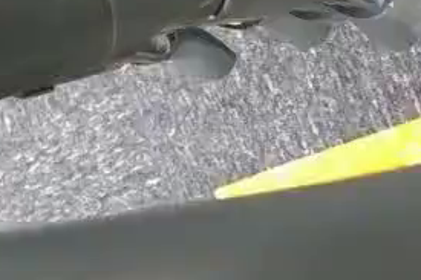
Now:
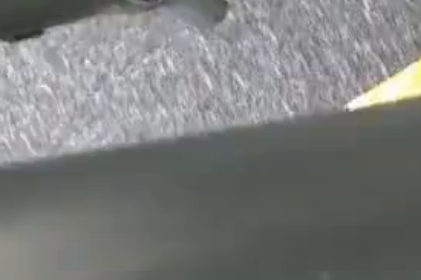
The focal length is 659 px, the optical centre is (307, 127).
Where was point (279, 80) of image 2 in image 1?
[310, 96]
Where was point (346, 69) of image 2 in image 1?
[381, 101]
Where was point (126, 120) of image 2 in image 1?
[148, 101]
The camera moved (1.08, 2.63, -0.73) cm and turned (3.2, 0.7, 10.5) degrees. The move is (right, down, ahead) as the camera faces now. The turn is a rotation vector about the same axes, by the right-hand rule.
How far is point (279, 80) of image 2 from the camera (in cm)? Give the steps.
Same point in image 1: (310, 96)
Lens distortion: small
Corrected for the turn = (310, 96) rotated by (-3.2, -0.7, -10.5) degrees = (300, 133)
Disparity in y = 133 − 80 = 53 px
Pixels from centre = 133 − 127 = 6 px
Depth = (focal length × move down − pixels from centre × move ahead) ÷ disparity = (659 × 2.63 − 6 × (-0.73)) ÷ 53 = (1733.17 − (-4.38)) ÷ 53 = 1737.55 ÷ 53 = 32.8 cm
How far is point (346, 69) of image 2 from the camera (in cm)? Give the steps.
Same point in image 1: (381, 101)
Lens distortion: small
Corrected for the turn = (381, 101) rotated by (-3.2, -0.7, -10.5) degrees = (370, 125)
Disparity in y = 125 − 69 = 56 px
Pixels from centre = 125 − 127 = -2 px
Depth = (focal length × move down − pixels from centre × move ahead) ÷ disparity = (659 × 2.63 − (-2) × (-0.73)) ÷ 56 = (1733.17 − 1.46) ÷ 56 = 1731.71 ÷ 56 = 30.9 cm
